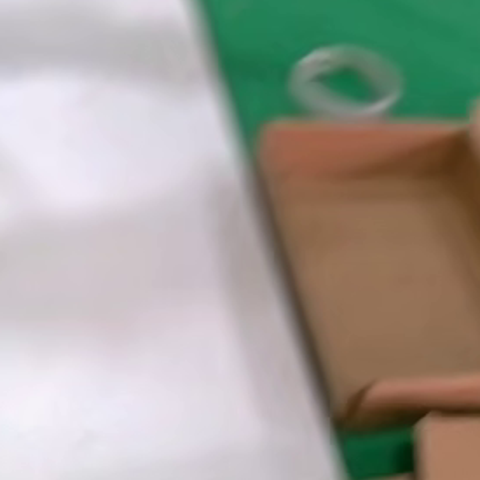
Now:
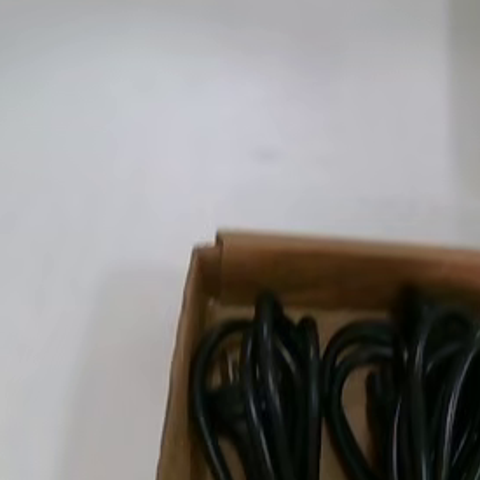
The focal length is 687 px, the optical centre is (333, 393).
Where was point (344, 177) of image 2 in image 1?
[161, 441]
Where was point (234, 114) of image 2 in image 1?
[46, 407]
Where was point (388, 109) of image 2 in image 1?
[187, 367]
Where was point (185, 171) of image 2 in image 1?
[9, 476]
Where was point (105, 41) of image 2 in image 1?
out of view
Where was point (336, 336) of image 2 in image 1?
out of view
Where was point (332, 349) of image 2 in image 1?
out of view
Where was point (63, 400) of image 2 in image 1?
out of view
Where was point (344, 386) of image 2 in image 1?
out of view
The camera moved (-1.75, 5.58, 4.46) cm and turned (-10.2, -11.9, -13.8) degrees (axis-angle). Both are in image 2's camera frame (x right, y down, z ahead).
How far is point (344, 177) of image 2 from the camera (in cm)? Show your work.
Same point in image 1: (161, 441)
Lens distortion: small
Without the rotation = (161, 441) rotated by (10.2, 11.9, 13.8) degrees = (314, 295)
Disparity in y = 295 - 177 = 118 px
Pixels from centre = 295 - 393 = -98 px
Depth = (focal length × move down - pixels from centre × move ahead) / disparity = (687 × 5.58 - (-98) × 4.46) / 118 = (3833.46 - (-437.08)) / 118 = 4270.54 / 118 = 36.2 cm
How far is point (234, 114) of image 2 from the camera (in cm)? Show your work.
Same point in image 1: (46, 407)
Lens distortion: small
Without the rotation = (46, 407) rotated by (10.2, 11.9, 13.8) degrees = (216, 238)
Disparity in y = 238 - 114 = 124 px
Pixels from centre = 238 - 393 = -155 px
Depth = (focal length × move down - pixels from centre × move ahead) / disparity = (687 × 5.58 - (-155) × 4.46) / 124 = (3833.46 - (-691.3)) / 124 = 4524.76 / 124 = 36.5 cm
